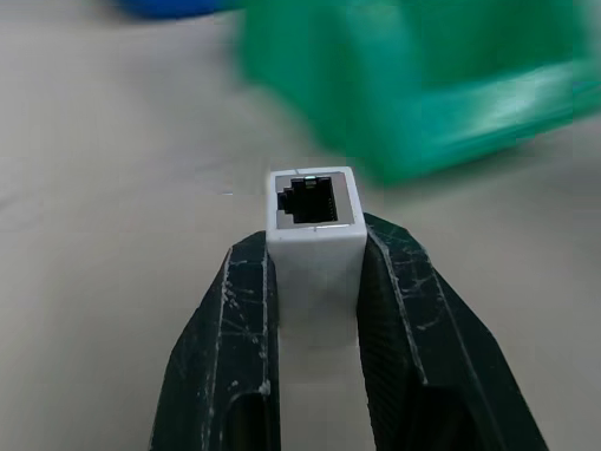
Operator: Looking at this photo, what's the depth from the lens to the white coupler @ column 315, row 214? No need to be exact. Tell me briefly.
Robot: I'd say 9 centimetres.
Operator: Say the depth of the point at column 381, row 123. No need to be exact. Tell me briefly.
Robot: About 17 centimetres.
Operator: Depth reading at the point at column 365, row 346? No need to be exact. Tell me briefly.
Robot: Close to 8 centimetres.
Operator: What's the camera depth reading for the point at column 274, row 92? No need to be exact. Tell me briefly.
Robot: About 24 centimetres from the camera.
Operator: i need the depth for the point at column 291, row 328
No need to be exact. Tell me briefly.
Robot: Around 9 centimetres.
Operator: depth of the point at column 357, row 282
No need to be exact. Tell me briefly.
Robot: It's 9 centimetres away.
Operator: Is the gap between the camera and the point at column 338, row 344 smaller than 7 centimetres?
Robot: no
